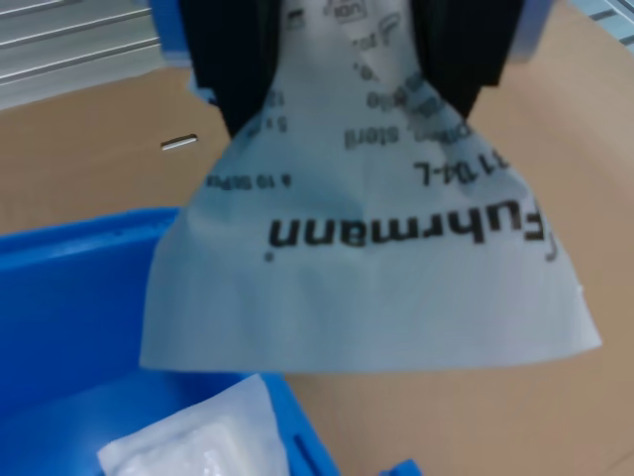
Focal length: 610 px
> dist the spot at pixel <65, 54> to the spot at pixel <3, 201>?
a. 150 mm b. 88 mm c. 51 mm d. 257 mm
a.
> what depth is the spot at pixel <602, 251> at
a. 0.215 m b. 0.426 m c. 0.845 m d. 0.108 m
b.
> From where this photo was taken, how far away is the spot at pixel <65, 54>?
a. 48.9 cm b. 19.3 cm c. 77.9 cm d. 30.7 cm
a.
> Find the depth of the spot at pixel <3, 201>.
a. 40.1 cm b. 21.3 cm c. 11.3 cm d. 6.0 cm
a.
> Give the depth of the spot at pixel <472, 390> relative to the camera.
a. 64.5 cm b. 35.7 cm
b.
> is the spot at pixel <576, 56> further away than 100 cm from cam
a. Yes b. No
b.
